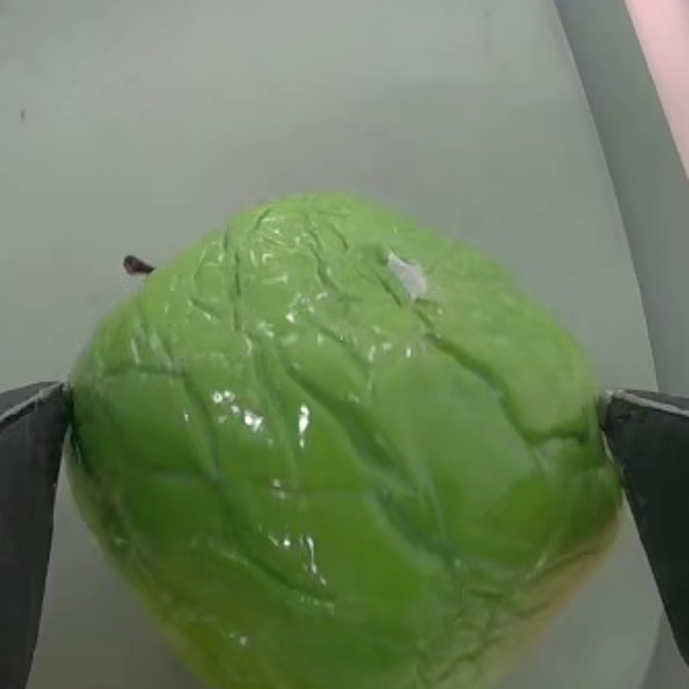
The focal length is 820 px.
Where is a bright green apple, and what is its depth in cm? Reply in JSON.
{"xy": [337, 458], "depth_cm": 8.1}
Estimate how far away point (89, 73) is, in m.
0.17
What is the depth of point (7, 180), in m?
0.16
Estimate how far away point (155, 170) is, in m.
0.16
